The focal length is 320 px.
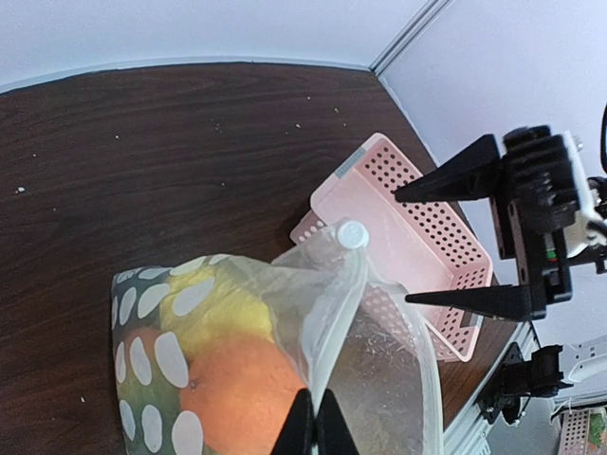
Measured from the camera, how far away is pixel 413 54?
26.39 inches

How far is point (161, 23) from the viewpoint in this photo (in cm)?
36.5

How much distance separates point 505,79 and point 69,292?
0.812 meters

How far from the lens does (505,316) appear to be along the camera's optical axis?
0.151 m

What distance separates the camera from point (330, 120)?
54.7 cm

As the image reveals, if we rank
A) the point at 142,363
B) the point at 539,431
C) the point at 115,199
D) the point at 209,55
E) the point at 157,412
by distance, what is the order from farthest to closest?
the point at 539,431
the point at 209,55
the point at 115,199
the point at 142,363
the point at 157,412

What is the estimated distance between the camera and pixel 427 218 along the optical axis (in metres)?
0.502

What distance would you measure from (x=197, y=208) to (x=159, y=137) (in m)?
0.113

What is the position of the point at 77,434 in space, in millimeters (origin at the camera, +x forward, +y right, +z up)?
(203, -219, -185)

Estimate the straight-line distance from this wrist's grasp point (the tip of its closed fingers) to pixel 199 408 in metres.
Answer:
0.093

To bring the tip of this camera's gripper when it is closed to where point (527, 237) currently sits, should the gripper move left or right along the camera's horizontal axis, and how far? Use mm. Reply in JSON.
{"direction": "right", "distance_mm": 122}

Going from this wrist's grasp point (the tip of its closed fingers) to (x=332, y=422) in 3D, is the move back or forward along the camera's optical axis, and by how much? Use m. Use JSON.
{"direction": "back", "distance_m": 0.022}

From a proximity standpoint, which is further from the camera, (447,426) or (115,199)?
(447,426)

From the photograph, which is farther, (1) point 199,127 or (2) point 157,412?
(1) point 199,127

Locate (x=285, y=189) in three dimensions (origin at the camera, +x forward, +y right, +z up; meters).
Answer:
(0.435, -0.037, 0.066)

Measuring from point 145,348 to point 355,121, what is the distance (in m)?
0.530

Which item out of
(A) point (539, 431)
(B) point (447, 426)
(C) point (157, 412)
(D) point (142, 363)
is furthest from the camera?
(A) point (539, 431)

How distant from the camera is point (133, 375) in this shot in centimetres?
20.0

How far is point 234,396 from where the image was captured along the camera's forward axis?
0.141 metres

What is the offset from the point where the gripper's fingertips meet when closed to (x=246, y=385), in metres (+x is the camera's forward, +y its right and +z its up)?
(0.048, -0.033, -0.019)

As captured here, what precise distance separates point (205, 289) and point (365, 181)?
0.384m

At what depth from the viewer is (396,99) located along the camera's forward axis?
2.453 ft

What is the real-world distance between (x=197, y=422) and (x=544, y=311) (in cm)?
20.1

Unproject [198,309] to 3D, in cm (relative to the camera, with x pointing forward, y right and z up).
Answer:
(18.0, -6.8, -4.4)

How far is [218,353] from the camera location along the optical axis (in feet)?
0.509

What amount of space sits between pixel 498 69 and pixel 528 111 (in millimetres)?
112

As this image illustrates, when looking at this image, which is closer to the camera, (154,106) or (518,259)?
(518,259)
